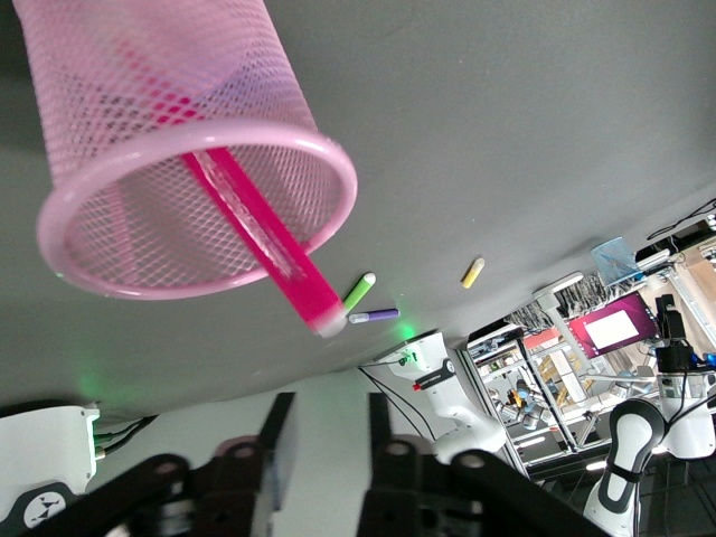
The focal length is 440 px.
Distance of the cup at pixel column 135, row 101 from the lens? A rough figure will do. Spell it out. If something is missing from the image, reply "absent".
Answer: Four inches
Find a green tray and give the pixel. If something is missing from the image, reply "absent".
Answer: absent
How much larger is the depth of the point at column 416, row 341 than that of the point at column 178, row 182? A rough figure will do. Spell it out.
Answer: Forty-five inches
